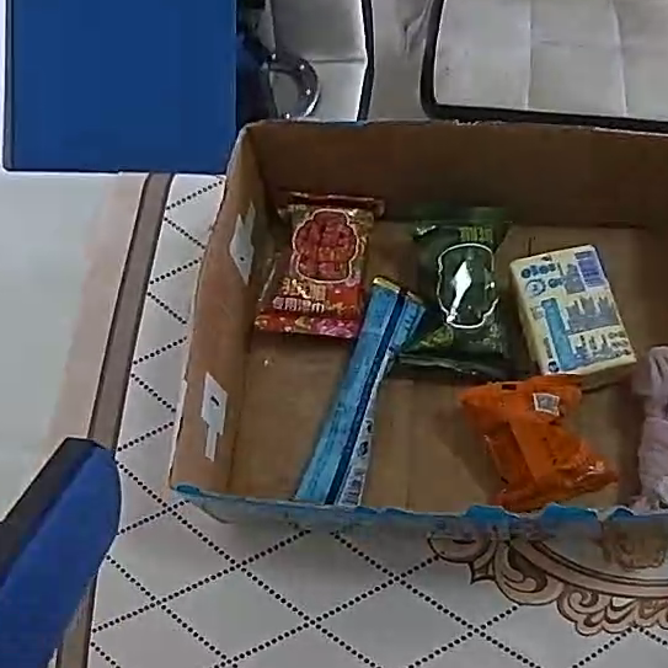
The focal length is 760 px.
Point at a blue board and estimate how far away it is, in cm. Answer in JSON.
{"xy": [123, 35], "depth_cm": 85.1}
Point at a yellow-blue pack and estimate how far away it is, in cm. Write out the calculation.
Position in the image: (573, 311)
Edges: (523, 328), (615, 301)
Span in pixels = √((615 − 523)² + (328 − 301)²) = 96 px
Actual span ≈ 6.4 cm
Depth = focal length × actual span ÷ span in pixels = 760 × 6.4 ÷ 96 = 50.7 cm
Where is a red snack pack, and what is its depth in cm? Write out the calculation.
Position in the image: (316, 267)
Edges: (306, 336), (324, 199)
Span in pixels = √((324 − 306)² + (336 − 199)²) = 138 px
Actual span ≈ 10.1 cm
Depth = focal length × actual span ÷ span in pixels = 760 × 10.1 ÷ 138 = 55.6 cm
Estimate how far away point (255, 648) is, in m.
0.422
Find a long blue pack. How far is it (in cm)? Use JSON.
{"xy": [357, 407], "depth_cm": 46.7}
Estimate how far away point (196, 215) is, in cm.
58.7
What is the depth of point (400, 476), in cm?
47.2
